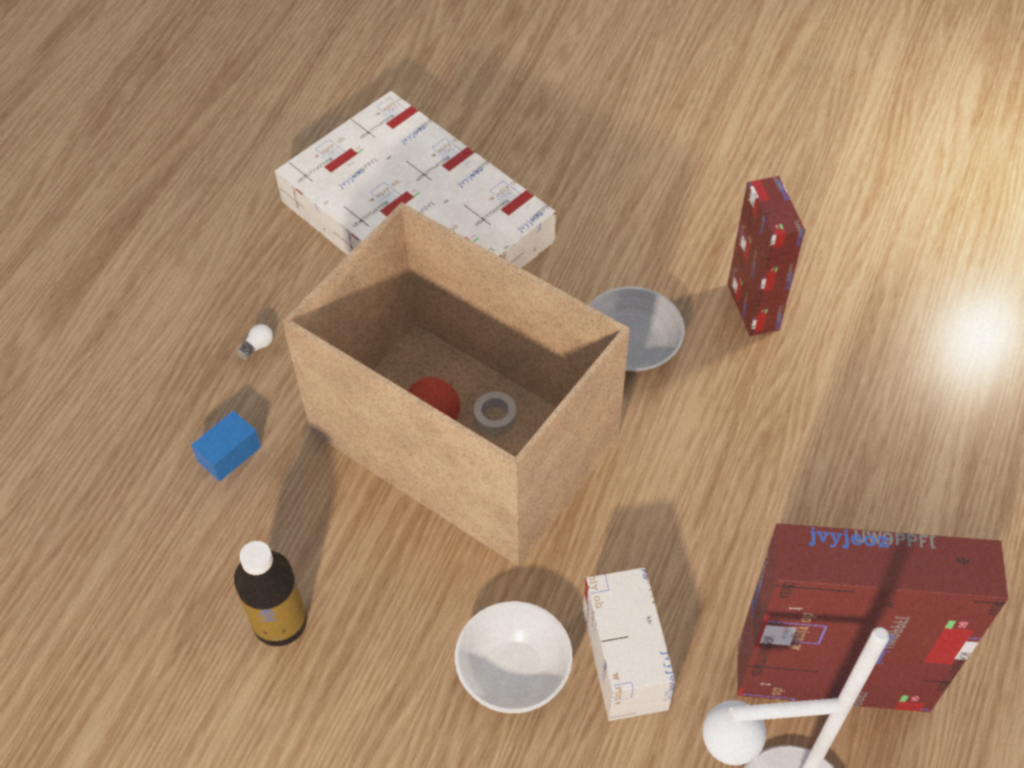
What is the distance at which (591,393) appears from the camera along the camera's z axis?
1.40 m

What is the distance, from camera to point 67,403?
5.296ft

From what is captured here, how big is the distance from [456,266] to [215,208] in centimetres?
44.1

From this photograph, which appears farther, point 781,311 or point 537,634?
point 781,311

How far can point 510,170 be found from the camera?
5.955 ft

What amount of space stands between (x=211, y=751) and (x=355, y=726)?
147 millimetres

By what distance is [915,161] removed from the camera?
181.5cm

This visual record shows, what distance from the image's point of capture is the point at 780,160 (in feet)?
5.97

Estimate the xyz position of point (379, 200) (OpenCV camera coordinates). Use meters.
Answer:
(-0.168, -0.232, 1.708)

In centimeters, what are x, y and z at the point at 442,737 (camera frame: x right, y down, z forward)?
(-7.1, 36.1, 138.0)

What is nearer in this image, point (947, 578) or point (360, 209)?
point (947, 578)

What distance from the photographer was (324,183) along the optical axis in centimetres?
172.6

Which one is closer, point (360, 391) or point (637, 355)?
point (360, 391)

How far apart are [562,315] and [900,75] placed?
0.77 metres

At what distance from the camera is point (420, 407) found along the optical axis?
1347mm

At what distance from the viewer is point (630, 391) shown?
1614mm

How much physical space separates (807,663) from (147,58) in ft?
4.16

